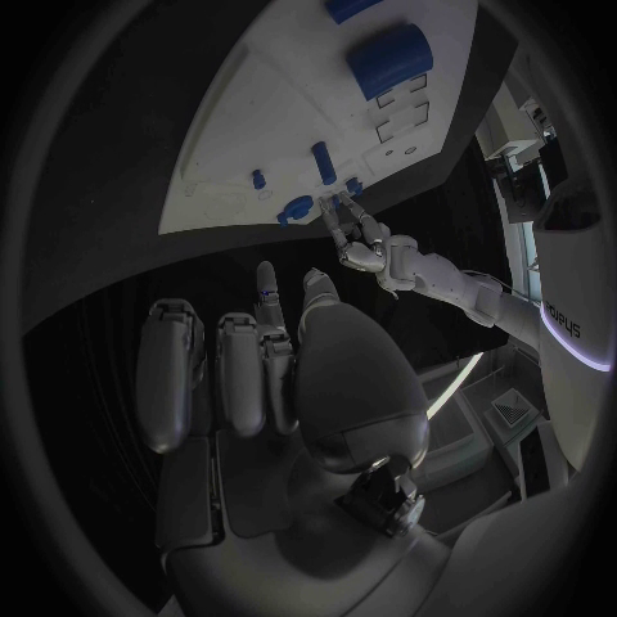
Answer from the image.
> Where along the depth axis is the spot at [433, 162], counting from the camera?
31.0 cm.
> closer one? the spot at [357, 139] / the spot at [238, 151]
The spot at [238, 151].
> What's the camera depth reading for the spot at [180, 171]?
11.7 cm.
